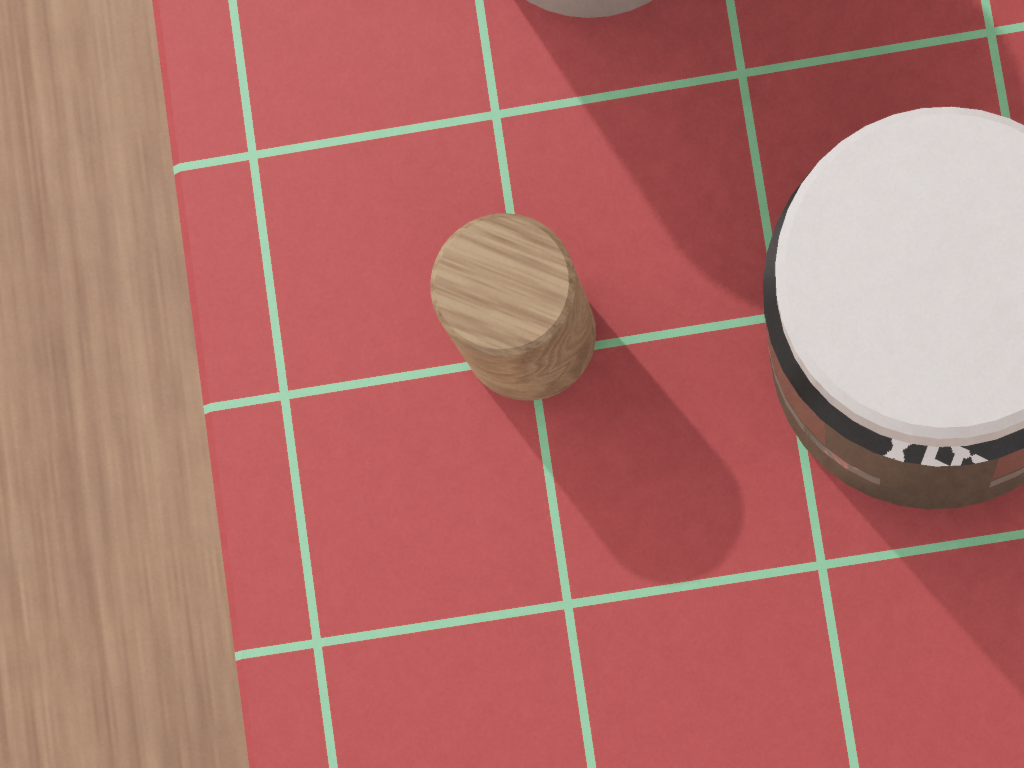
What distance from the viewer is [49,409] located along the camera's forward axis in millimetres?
1570

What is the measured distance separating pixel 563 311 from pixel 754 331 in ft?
0.240

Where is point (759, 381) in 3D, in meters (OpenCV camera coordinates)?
(0.058, -0.001, 0.740)

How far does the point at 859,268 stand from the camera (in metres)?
0.647

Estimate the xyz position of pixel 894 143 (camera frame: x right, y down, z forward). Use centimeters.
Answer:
(7.9, -5.0, 65.0)

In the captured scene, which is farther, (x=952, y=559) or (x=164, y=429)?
(x=164, y=429)

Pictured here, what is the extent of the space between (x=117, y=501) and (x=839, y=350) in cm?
95.4

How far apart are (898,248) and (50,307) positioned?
3.226 ft

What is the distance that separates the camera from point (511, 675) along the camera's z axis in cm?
73.4

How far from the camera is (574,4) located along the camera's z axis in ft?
2.431

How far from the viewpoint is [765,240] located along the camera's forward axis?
746mm

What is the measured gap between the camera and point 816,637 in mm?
729

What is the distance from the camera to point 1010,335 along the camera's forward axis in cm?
64.1

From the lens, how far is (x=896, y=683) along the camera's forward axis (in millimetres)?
725

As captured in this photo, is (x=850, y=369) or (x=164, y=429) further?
(x=164, y=429)

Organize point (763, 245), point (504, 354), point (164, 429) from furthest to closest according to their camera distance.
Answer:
point (164, 429) → point (763, 245) → point (504, 354)

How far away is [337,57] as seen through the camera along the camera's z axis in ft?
2.508

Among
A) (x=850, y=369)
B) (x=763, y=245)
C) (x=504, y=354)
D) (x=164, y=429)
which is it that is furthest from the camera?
(x=164, y=429)

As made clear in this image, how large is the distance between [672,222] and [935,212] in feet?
0.371

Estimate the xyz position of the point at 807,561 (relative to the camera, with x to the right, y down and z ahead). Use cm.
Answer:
(6.9, 4.1, 73.2)

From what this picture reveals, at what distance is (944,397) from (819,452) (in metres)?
0.075
